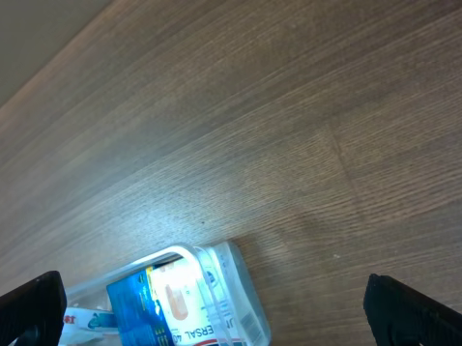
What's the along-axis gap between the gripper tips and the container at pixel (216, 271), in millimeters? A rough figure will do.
152 millimetres
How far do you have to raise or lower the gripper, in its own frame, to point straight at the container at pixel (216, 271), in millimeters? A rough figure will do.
down 130 millimetres
